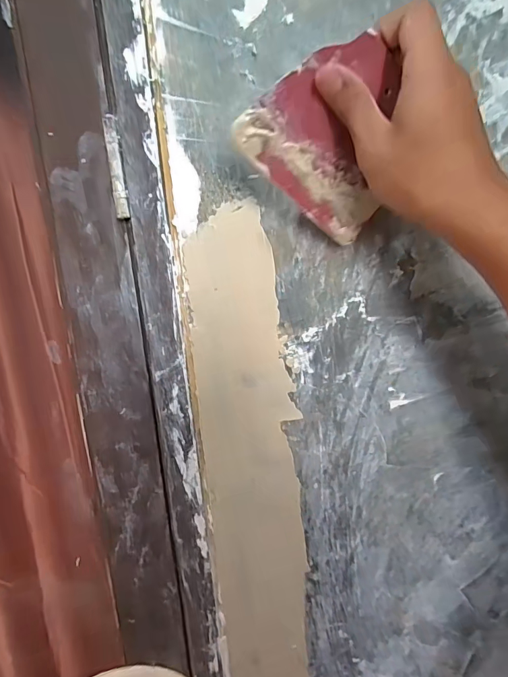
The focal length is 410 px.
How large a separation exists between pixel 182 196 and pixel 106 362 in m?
0.168

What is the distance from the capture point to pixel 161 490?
405 millimetres

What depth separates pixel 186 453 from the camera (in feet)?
1.275

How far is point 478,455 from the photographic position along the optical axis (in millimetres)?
367

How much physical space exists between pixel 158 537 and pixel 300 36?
1.533 ft

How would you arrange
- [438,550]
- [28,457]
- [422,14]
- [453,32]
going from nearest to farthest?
[422,14] → [453,32] → [438,550] → [28,457]

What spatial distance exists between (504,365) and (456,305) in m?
0.069

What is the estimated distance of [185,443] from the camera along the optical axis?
1.270 feet

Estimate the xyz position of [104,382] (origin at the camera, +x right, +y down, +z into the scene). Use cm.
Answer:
(-14.2, 4.2, 38.7)

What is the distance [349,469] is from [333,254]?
0.199 meters

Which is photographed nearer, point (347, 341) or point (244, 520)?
point (347, 341)

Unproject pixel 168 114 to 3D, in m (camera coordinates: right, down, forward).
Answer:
(-0.070, -0.184, 0.333)

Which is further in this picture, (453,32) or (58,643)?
(58,643)

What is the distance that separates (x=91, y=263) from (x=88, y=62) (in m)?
0.165

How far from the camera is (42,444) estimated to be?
0.718 meters

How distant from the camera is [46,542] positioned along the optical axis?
738 millimetres

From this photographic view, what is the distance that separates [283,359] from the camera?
0.364 metres

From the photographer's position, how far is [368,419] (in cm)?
36.9

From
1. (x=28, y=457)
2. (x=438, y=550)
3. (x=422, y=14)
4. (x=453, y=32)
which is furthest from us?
(x=28, y=457)

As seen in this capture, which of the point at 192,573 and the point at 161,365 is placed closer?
the point at 161,365

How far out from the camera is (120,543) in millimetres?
418

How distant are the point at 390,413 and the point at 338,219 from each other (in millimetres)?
179

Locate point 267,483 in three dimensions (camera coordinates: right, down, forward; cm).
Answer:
(1.3, 13.9, 38.8)
